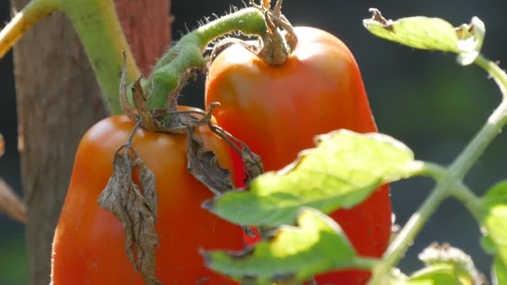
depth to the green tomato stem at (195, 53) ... 39.2 cm
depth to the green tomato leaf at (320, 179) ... 31.7 cm
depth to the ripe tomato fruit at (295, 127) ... 39.1 cm
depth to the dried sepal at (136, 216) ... 36.0 cm
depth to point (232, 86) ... 39.8 cm
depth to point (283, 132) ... 39.1 cm
